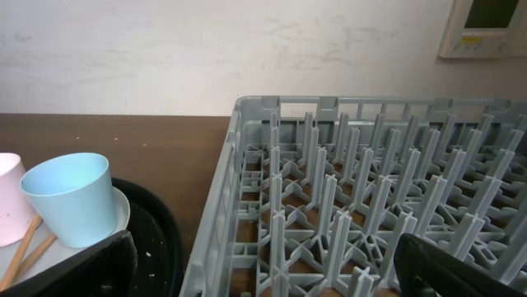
To shove the blue cup toward the middle of the image, which side of it do you press on, right or left?
left
Is the blue cup farther from the right or left edge of the photo?
right
